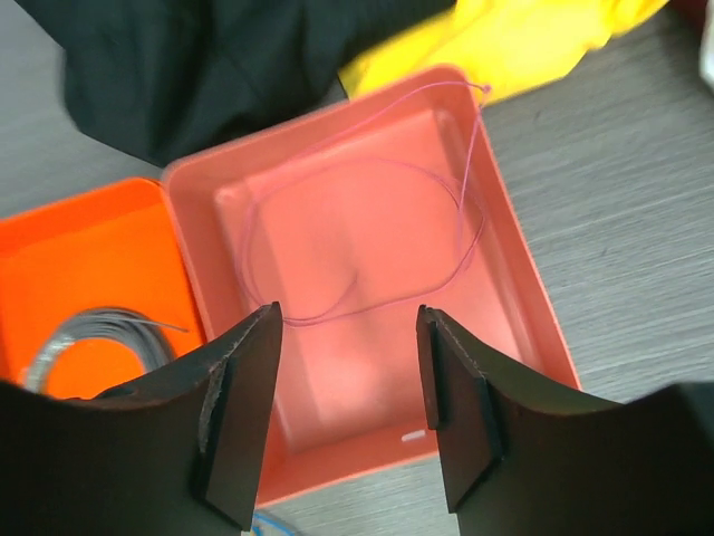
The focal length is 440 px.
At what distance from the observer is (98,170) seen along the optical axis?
330mm

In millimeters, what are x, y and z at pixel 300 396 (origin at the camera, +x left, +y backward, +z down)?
(39, -297, 88)

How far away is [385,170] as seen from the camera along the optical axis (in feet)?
0.967

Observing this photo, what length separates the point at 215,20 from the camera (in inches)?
10.51

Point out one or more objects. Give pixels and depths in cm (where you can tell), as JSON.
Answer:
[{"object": "orange tray", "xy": [100, 257], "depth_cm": 32.3}, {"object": "coral tray", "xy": [368, 391], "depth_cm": 29.1}, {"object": "single pink wire", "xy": [471, 146]}, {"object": "grey strip", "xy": [78, 335], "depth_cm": 31.6}]

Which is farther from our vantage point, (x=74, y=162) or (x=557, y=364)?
(x=74, y=162)

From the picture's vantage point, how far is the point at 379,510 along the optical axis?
11.36 inches

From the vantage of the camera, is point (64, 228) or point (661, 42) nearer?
point (661, 42)

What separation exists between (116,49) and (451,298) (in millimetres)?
253

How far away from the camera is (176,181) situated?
0.846 ft

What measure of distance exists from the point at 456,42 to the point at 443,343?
0.665ft

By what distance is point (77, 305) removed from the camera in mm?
323

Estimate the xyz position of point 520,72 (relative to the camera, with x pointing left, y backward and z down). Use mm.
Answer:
(-95, -255, -115)

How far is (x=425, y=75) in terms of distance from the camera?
23.6 centimetres

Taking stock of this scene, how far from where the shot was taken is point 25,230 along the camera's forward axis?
29.7 cm

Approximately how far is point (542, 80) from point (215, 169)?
8.16 inches

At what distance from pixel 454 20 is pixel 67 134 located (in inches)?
11.67

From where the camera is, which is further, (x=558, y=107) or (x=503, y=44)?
(x=558, y=107)
